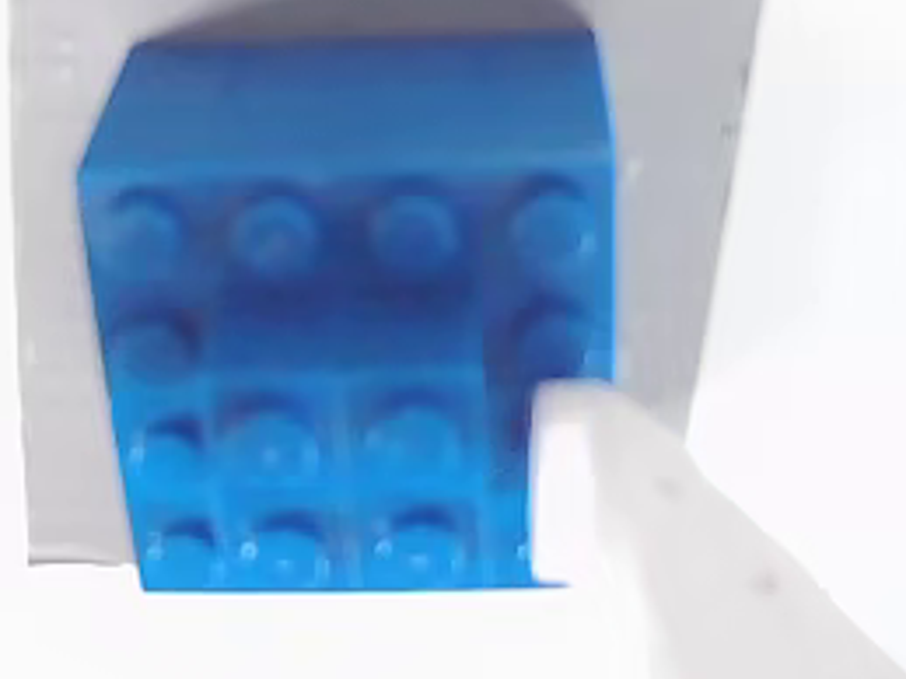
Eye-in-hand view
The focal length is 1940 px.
Operator: How broad is the blue Lego brick in m?
Robot: approx. 0.032 metres
